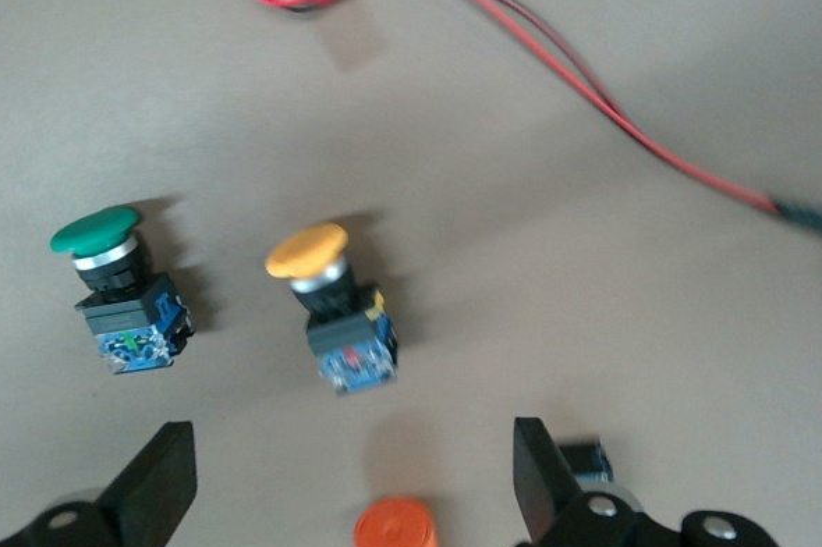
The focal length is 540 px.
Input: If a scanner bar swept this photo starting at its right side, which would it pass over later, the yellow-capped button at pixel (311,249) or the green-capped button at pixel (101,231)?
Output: the green-capped button
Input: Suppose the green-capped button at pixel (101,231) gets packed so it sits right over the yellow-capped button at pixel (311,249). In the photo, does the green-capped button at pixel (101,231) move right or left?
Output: right
